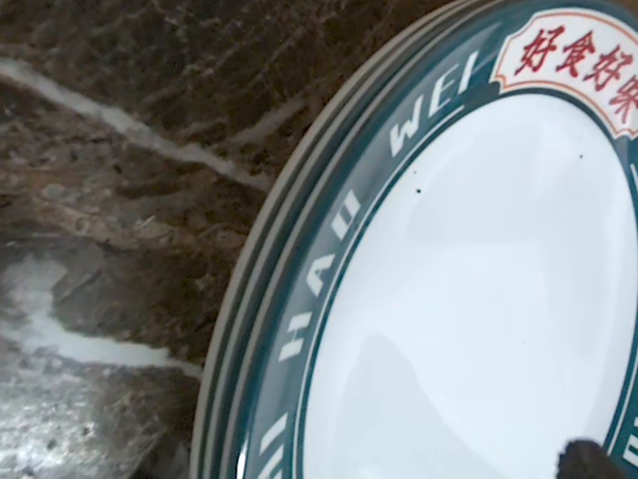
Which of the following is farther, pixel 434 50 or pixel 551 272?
pixel 551 272

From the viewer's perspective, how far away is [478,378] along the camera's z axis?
0.686 feet

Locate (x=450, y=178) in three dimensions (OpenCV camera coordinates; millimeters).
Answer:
(37, -16, 177)

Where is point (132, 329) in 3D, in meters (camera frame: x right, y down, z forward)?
(-0.039, 0.017, 0.150)

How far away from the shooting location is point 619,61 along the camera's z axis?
0.609 ft

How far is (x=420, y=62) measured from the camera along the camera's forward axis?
13.0 cm

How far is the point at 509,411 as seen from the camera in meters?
0.22

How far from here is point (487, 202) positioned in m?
0.19

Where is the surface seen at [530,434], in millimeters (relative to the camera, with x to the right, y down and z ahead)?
(73, 60, 232)

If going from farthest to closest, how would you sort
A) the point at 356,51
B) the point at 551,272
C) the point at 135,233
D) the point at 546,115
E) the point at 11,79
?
the point at 551,272
the point at 546,115
the point at 356,51
the point at 135,233
the point at 11,79

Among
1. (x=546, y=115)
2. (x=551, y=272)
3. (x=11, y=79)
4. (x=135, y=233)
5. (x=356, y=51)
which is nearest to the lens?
(x=11, y=79)

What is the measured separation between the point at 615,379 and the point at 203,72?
7.45 inches

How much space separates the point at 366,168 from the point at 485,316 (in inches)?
3.47

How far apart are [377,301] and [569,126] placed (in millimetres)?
82

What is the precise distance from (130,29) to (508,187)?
0.12 meters

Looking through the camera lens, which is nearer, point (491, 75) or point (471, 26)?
point (471, 26)

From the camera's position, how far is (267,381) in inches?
5.08

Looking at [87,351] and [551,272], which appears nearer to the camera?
[87,351]

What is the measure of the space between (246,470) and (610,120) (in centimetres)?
14.9

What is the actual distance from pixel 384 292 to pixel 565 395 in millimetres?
105

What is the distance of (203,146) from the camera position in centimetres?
14.7

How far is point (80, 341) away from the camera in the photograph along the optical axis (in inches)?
5.64

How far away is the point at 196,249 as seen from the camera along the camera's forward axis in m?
0.15
